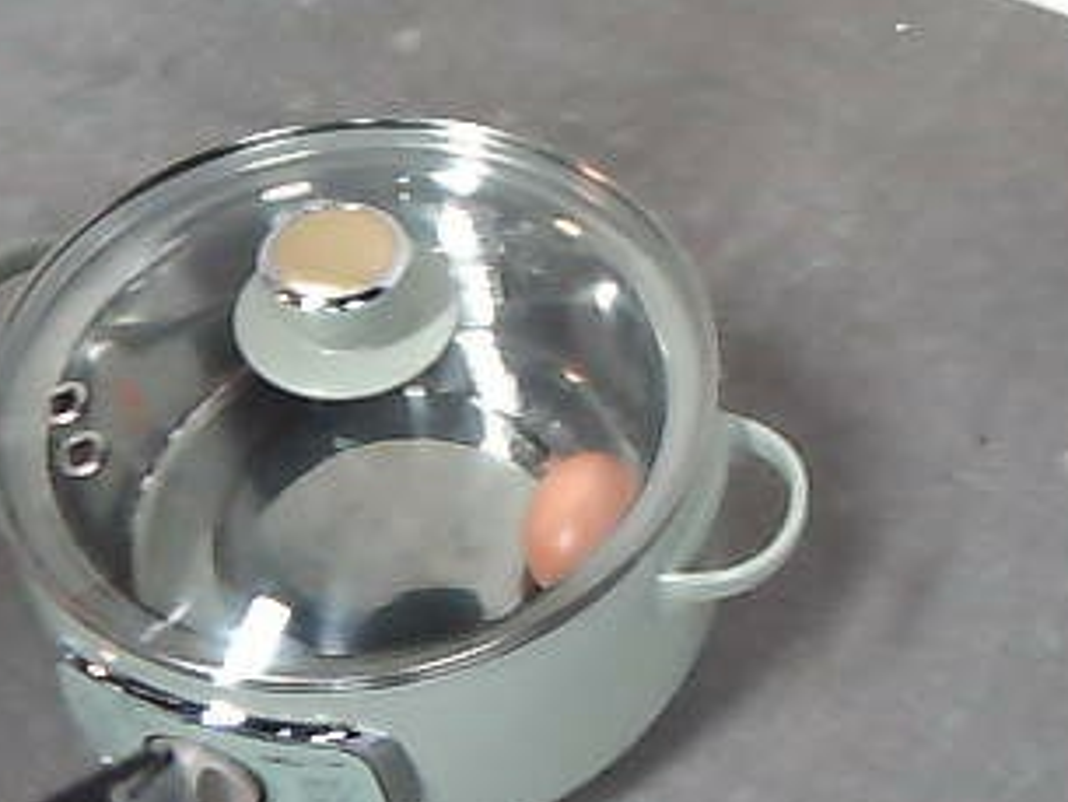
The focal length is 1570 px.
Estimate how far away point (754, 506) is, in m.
0.645
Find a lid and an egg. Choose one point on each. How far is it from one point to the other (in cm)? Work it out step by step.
Lid: pixel (488, 341), depth ≈ 60.9 cm
Egg: pixel (583, 499), depth ≈ 55.8 cm
Offset across the image ≈ 7.3 cm
Depth offset = 60.9 - 55.8 = 5.1 cm
Distance = sqrt(offset across the image^2 + depth offset^2) = sqrt(7.3^2 + 5.1^2) = 8.9 cm
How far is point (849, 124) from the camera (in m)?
0.788
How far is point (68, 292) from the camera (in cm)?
53.6
